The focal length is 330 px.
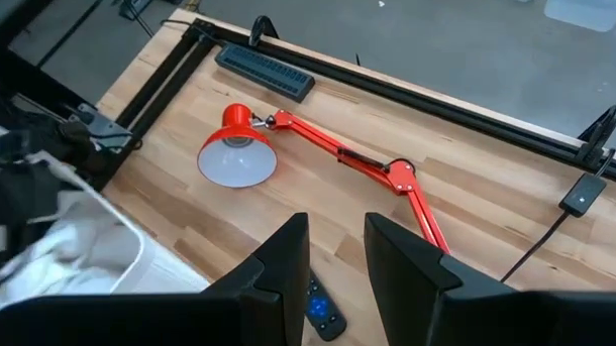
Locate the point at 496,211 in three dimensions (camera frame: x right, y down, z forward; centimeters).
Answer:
(26.3, 5.4, 45.4)

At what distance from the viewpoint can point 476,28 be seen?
158.8 cm

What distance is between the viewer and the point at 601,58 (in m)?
1.37

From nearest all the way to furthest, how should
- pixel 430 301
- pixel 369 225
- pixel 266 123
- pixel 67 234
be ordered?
1. pixel 430 301
2. pixel 369 225
3. pixel 67 234
4. pixel 266 123

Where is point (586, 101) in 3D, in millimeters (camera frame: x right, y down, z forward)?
(1139, -294, 1320)

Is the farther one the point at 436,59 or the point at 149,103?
the point at 436,59

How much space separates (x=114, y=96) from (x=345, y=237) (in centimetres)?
63.5

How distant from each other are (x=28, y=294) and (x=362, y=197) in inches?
17.58

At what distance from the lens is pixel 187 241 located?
0.56m

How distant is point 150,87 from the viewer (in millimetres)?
725

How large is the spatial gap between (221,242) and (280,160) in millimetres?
170

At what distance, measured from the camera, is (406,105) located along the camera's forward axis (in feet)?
1.82

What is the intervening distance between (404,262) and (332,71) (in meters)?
0.58

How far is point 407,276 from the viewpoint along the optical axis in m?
0.07

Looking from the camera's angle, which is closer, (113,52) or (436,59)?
(436,59)

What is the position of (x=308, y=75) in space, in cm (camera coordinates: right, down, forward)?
(0.1, -18.4, 61.0)

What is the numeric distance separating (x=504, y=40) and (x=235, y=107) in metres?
1.51

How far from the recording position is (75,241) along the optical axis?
16.14 inches

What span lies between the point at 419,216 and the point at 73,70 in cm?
264.6

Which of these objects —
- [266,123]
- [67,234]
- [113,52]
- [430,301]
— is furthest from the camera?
[113,52]

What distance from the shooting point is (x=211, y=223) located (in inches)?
22.06

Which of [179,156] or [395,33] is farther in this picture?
[395,33]

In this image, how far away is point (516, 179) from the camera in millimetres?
464
